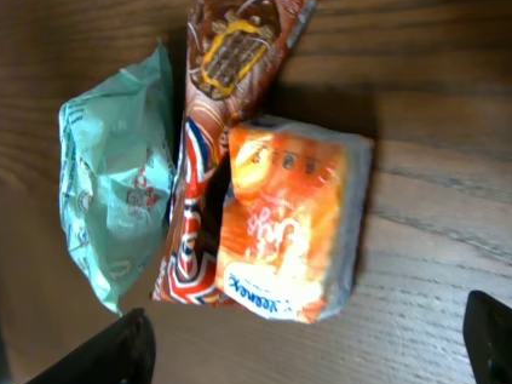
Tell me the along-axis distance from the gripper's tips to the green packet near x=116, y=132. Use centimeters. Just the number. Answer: 7.1
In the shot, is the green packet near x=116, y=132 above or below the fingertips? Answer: Above.
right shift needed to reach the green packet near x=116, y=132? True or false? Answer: False.
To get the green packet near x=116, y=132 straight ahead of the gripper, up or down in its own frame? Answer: up
